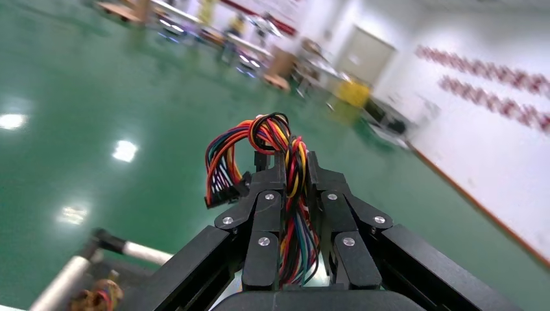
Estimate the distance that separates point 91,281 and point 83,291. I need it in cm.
2.5
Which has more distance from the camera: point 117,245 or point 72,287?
point 117,245
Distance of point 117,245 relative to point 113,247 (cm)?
0.7
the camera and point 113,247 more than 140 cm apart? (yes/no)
No
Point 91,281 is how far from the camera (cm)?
55.8
